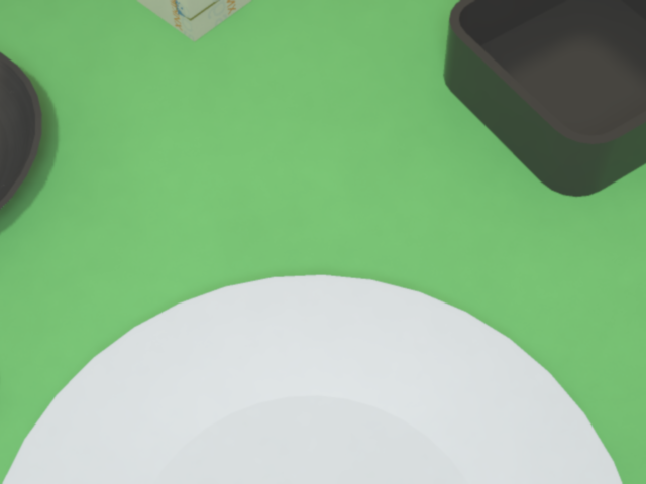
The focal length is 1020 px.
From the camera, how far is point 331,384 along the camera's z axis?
402 millimetres

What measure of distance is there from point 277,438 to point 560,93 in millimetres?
218

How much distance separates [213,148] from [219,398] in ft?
0.433

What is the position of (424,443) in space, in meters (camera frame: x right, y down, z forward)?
(0.039, 0.077, 0.389)

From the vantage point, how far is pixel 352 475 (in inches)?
15.08

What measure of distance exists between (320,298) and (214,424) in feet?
0.216

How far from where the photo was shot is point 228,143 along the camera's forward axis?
0.480 meters

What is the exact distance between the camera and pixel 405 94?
1.620 feet

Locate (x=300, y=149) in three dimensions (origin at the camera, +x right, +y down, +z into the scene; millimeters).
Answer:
(-11, -43, 476)

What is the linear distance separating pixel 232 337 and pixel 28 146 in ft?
0.442

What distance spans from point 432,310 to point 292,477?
0.087 metres

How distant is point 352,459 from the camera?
38.7 cm

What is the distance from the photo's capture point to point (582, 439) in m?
0.378

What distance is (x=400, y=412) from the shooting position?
1.299 ft

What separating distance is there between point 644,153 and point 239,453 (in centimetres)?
22.2

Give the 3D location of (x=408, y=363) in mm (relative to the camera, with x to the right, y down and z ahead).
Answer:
(33, 48, 401)

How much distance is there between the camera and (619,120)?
47.7 cm

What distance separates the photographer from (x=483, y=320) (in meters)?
0.423
